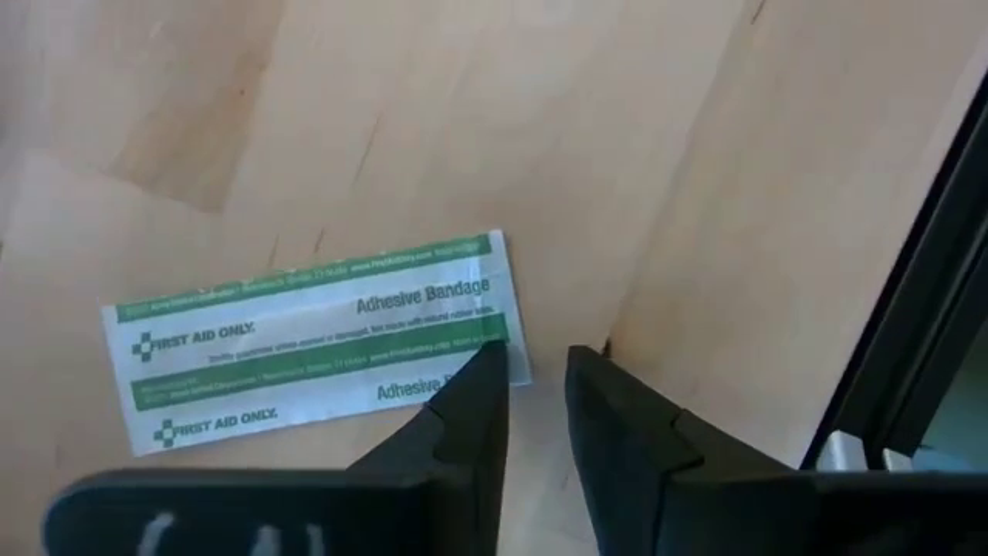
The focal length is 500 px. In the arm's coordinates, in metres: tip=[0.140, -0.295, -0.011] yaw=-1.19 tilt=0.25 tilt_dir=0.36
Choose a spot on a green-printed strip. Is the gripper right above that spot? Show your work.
Green-printed strip: at (448, 339)
Going straight down, the gripper lands at: (543, 369)
Gap right in the picture ≈ -0.019 m
Gap up in the picture ≈ 0.010 m
Picture right, in the arm's axes = (cos(yaw), sin(yaw)) = (cos(-1.19), sin(-1.19)) = (0.372, -0.928)
Picture up, in the arm's axes = (-sin(yaw), cos(yaw)) = (0.928, 0.372)
Move = gap right × picture right + gap up × picture up = -0.019 × (0.372, -0.928) + 0.010 × (0.928, 0.372) = (0.002, 0.021) m
Goal = tip + move = (0.140, -0.295) + (0.002, 0.021) = (0.142, -0.274) m
Distance to move = √(0.002² + 0.021²) = 0.021 m
Lined up (within 0.02 m)? 0.021 ≥ 0.02, so no
